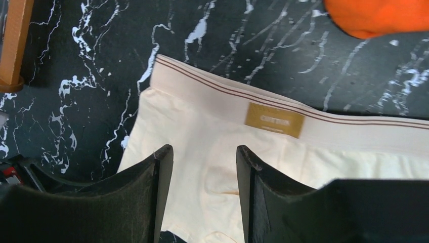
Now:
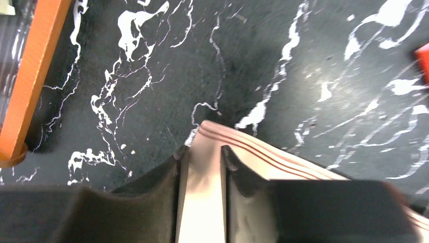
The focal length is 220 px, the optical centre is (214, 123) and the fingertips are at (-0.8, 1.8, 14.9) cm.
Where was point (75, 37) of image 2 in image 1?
out of view
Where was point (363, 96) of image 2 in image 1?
[276, 6]
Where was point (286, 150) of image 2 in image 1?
[224, 58]
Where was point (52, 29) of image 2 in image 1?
out of view
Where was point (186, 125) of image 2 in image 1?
[148, 45]
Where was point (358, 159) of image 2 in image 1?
[277, 59]
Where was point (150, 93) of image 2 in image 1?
[118, 20]
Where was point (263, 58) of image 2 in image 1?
out of view
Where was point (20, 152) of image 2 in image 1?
[18, 81]
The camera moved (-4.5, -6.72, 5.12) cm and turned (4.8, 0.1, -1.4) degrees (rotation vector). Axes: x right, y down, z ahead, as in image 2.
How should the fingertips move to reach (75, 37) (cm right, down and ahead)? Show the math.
Same point in image 1: out of view, so can't triangulate
Estimated depth: about 19.9 cm
Right of the camera: about -12.8 cm
Down from the camera: about -7.9 cm
Offset = (right, down, depth) - fingertips = (-12.8, -7.9, 19.9) - (-0.8, 1.8, 14.9) = (-12.0, -9.7, 5.0) cm
Between the fingers? no
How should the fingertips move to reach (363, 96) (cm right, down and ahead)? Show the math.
Same point in image 1: (276, 6)
Lens distortion: small
With the camera's turn undone = (276, 6) rotated by (-4.8, -0.1, 1.4) degrees = (276, 30)
Shift in x = 276 - 363 = -87 px
Pixels from centre = 276 - 214 = 62 px
Depth = (focal length * move right - pixels from centre * move ahead) / shift = (220 * (-4.5) - 62 * 5.12) / (-87) = (-990 - 317.44) / (-87) = -1307.44 / (-87) = 15.0 cm
Right of the camera = (x - centre x) * depth / focal length = (363 - 214) * 15.0 / 220 = 10.2 cm
Down from the camera = (y - centre y) * depth / focal length = (96 - 123) * 15.0 / 220 = -1.8 cm
Offset = (right, down, depth) - fingertips = (10.2, -1.8, 15.0) - (-0.8, 1.8, 14.9) = (11.0, -3.6, 0.1) cm
Between the fingers? no
